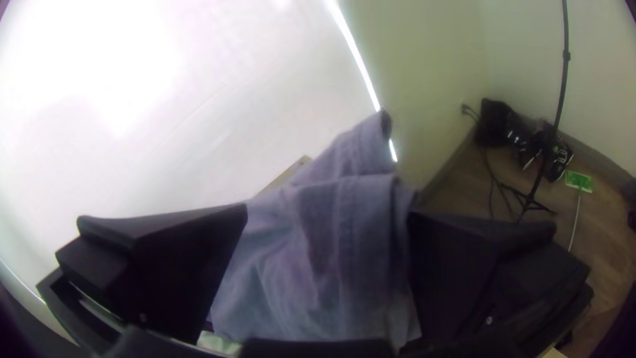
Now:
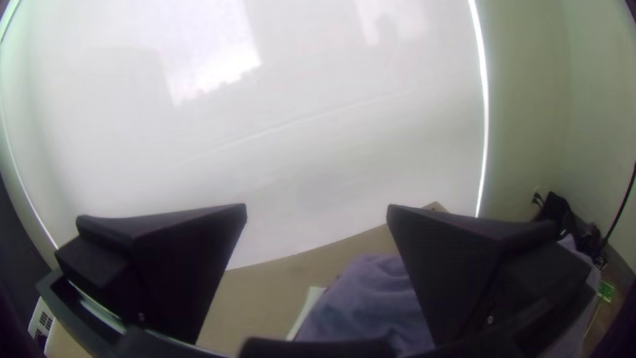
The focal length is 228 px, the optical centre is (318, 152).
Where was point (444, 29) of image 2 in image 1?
out of view
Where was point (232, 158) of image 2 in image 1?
[136, 181]
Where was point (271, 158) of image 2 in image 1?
[162, 168]
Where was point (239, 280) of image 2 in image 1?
hidden
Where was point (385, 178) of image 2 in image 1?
[262, 147]
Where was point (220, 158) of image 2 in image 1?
[129, 184]
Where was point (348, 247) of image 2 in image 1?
hidden
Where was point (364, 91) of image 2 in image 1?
[207, 84]
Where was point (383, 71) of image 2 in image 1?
[218, 60]
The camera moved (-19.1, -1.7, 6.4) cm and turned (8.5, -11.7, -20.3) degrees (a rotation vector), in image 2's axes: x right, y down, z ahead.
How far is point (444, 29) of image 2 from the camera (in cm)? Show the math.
Match in image 1: out of view, so can't triangulate
Estimated depth ~ 42.8 cm
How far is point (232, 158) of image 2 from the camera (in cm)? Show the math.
Match in image 1: (136, 181)
Lens distortion: too large to triangulate
Estimated depth ~ 44.8 cm
